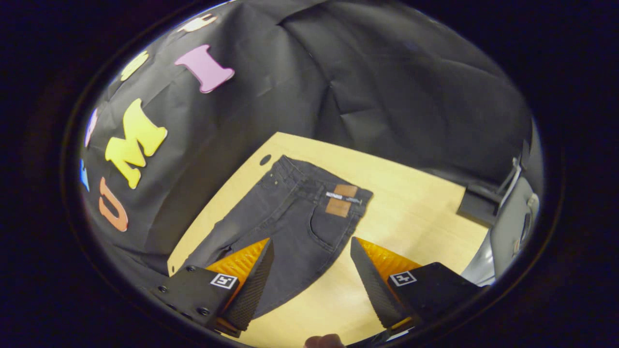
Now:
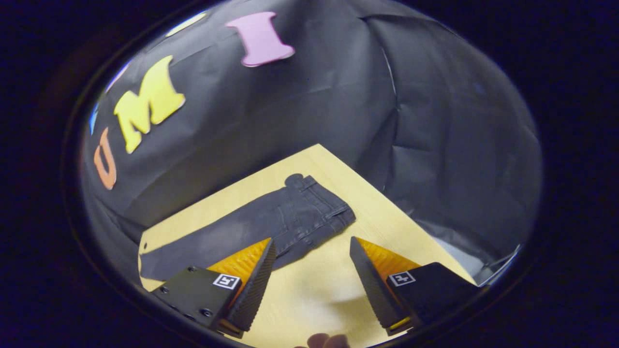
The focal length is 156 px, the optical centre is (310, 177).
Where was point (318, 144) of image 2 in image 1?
[277, 132]
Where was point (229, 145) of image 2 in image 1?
[213, 153]
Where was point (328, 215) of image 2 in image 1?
[291, 165]
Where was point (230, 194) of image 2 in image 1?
[227, 188]
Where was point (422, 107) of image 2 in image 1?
[349, 77]
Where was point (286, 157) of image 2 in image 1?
[258, 149]
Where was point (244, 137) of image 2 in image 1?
[222, 143]
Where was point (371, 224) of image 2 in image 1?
[321, 160]
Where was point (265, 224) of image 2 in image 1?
[257, 190]
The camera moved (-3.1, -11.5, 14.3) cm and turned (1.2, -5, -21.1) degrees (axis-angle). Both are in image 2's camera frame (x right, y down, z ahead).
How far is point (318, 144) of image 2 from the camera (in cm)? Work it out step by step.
In image 1: (277, 132)
Lens distortion: too large to triangulate
Estimated depth ~ 56.2 cm
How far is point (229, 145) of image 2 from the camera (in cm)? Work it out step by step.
In image 1: (213, 153)
Lens distortion: too large to triangulate
Estimated depth ~ 42.6 cm
